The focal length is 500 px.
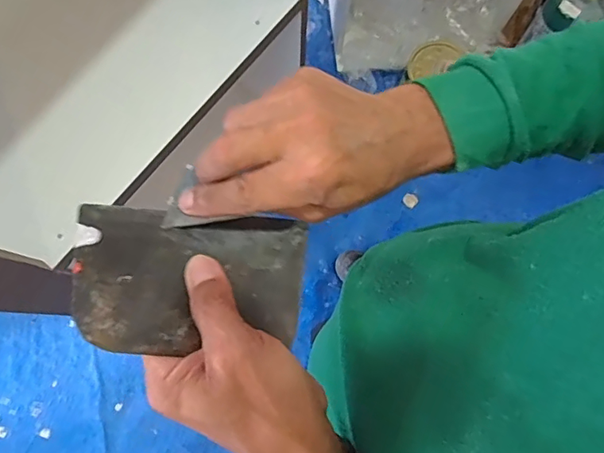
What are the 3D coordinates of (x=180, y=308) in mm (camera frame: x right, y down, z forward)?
(-70, 47, 285)

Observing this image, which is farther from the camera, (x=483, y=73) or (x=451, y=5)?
(x=451, y=5)

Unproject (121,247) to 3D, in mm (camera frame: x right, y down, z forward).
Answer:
(-111, 13, 299)

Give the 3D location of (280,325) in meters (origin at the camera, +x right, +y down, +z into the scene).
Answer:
(-0.013, 0.059, 0.297)

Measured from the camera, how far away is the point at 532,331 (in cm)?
25.1

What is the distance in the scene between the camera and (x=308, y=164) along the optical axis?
0.897 ft

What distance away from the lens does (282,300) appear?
0.306 meters

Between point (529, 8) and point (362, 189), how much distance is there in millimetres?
1532

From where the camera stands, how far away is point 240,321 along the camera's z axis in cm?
26.8

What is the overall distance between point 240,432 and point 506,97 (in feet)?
0.834

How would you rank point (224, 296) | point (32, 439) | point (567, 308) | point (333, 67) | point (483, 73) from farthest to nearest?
point (333, 67), point (32, 439), point (483, 73), point (224, 296), point (567, 308)

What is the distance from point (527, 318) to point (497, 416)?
0.165 ft

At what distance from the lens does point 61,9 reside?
0.964 meters

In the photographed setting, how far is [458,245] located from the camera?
0.371 metres

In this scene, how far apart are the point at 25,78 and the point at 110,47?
183 millimetres

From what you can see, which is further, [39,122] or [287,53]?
[287,53]

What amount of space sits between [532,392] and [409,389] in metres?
0.083

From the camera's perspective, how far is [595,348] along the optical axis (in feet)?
0.716

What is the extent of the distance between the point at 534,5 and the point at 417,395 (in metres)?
1.510

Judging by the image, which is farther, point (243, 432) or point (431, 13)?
point (431, 13)

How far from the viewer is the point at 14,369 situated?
1.391 metres

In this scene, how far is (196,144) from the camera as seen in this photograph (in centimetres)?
117.3

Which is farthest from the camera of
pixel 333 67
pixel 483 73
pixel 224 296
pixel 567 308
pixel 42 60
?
pixel 333 67
